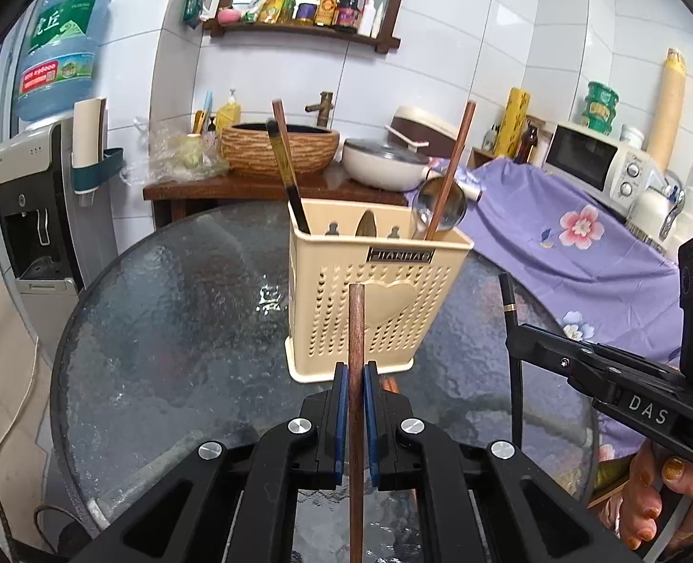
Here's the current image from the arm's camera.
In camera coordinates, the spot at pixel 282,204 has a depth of 65 cm.
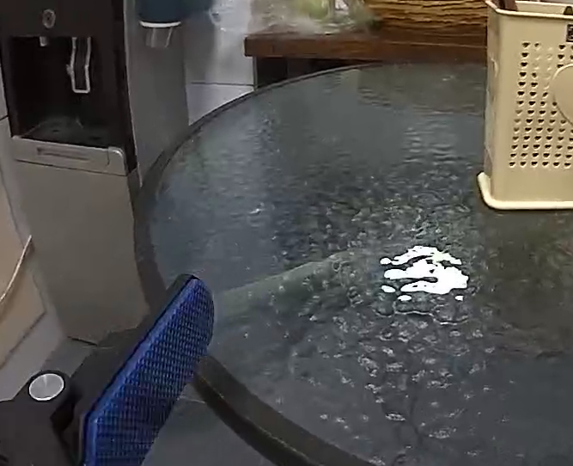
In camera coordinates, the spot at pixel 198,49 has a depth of 110 cm.
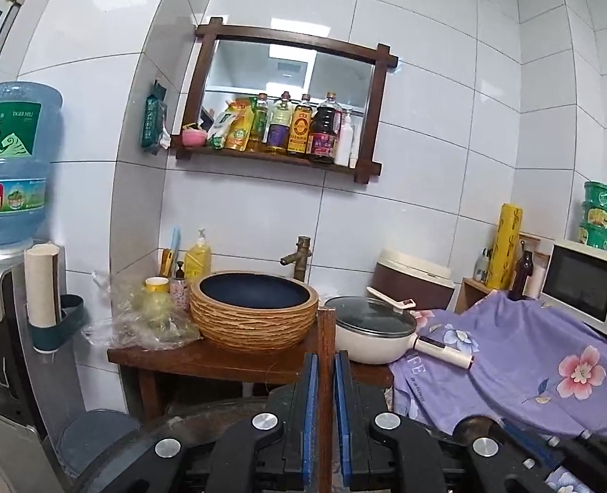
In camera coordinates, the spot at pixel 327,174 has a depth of 115 cm.
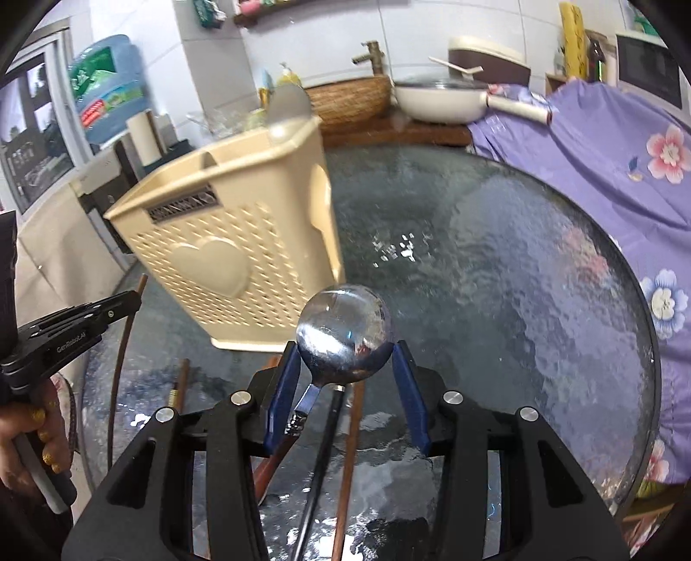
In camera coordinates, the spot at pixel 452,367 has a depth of 18 cm.
